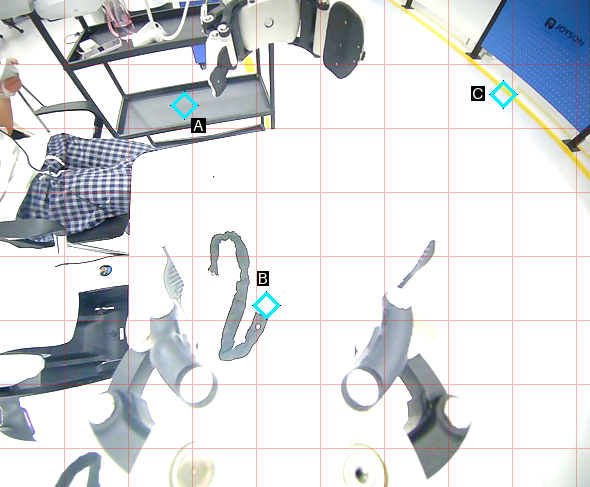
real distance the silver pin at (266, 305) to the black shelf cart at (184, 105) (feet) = 3.7
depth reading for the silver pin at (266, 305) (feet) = 1.6
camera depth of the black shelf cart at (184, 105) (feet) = 3.7
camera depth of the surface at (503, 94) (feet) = 6.6
